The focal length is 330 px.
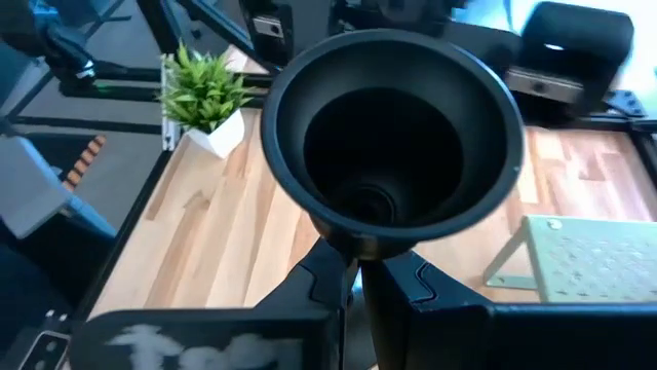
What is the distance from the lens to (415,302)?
6.0 centimetres

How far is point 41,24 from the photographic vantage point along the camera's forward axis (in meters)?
0.530

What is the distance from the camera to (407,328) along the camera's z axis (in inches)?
2.45

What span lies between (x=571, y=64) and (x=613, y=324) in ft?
0.458

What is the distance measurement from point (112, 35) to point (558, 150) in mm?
2831

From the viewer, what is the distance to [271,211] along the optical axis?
0.480 m

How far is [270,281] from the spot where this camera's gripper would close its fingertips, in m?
0.340

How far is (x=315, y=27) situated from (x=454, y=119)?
107 mm

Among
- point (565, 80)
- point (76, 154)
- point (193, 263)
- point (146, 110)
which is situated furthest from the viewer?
point (76, 154)

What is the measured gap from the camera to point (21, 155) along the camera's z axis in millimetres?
644

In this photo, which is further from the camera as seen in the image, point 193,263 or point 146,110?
point 146,110

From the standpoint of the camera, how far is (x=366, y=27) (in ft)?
0.559

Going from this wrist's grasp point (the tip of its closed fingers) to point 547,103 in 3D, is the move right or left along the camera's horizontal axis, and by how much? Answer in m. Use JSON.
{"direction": "right", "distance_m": 0.093}

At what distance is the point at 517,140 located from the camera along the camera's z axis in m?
0.062

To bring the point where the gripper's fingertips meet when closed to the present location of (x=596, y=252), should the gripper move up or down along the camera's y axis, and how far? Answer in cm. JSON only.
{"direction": "down", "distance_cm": 4.0}

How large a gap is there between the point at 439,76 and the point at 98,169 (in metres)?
1.954

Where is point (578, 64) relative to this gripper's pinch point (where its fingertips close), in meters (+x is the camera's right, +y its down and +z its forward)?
(0.092, -0.067, 0.026)

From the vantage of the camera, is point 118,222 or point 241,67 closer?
point 118,222

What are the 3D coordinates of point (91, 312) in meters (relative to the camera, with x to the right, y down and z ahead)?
(-0.291, 0.160, 0.409)

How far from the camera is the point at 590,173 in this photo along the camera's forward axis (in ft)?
1.594

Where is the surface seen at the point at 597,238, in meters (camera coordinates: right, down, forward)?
(0.235, 0.048, 0.287)

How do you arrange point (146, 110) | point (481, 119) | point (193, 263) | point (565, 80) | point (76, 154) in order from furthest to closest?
1. point (76, 154)
2. point (146, 110)
3. point (193, 263)
4. point (565, 80)
5. point (481, 119)

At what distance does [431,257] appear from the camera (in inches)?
16.84

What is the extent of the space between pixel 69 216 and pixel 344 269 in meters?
0.892

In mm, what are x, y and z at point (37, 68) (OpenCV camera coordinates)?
(-1898, -754, 2166)

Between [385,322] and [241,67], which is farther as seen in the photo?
[241,67]

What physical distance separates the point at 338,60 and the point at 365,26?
0.366 feet
